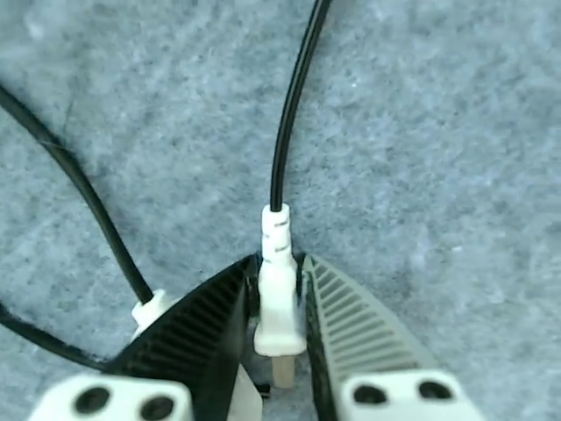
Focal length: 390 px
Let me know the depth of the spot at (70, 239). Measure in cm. About 11.7 cm from the camera.
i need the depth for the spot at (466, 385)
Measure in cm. 14.2 cm, roughly.
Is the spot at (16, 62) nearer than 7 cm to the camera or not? No
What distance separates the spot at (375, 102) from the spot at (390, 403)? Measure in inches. Somewhere around 2.7 in.
